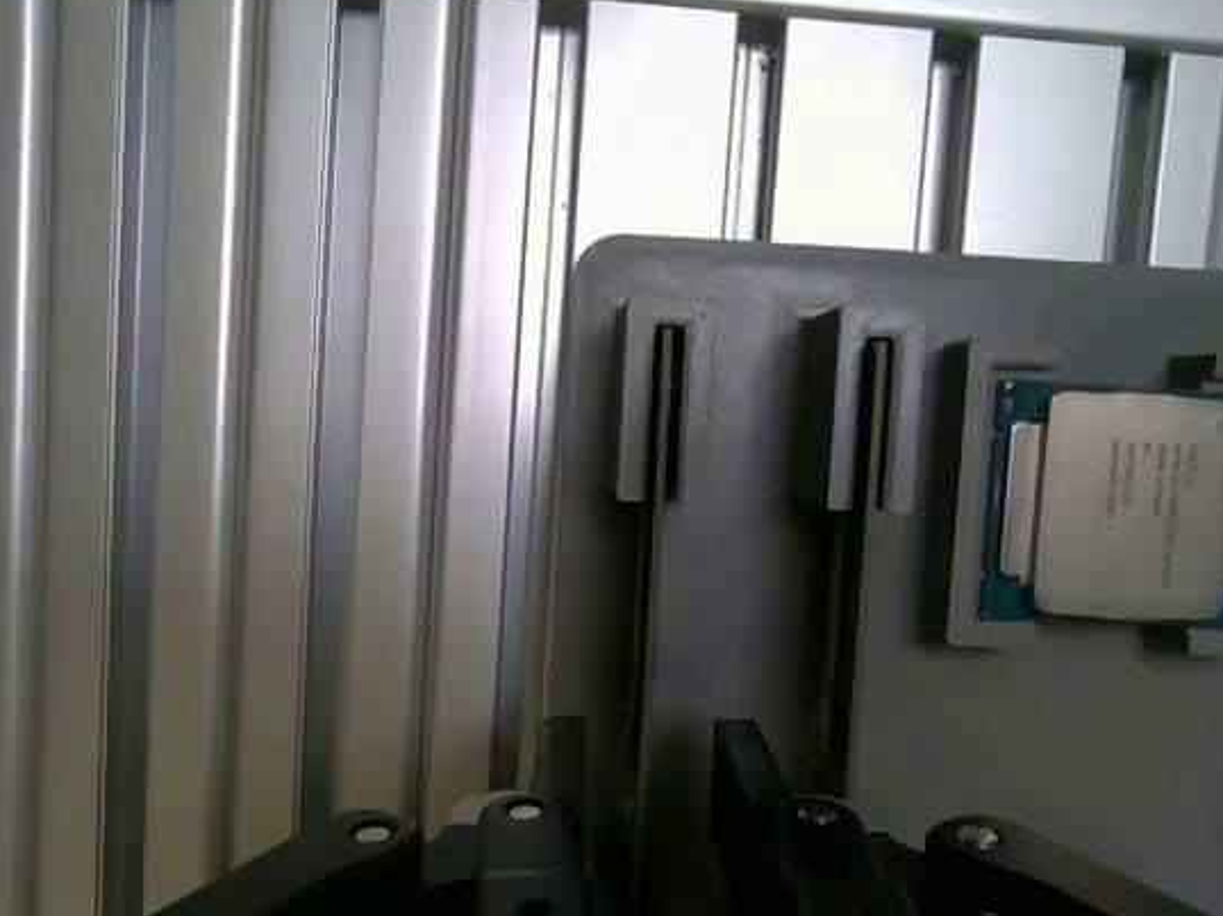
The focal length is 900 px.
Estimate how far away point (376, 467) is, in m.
0.181
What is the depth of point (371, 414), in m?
0.180
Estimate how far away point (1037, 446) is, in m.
0.164
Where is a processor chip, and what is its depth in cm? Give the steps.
Pixel: (1142, 467)
Edges: (1127, 618), (1148, 394)
Apparent size = sqrt((1148 - 1127)^2 + (618 - 394)^2) = 225 px
Real size: about 4.2 cm
Depth = focal length * real size / apparent size = 900 * 4.2 / 225 = 16.8 cm
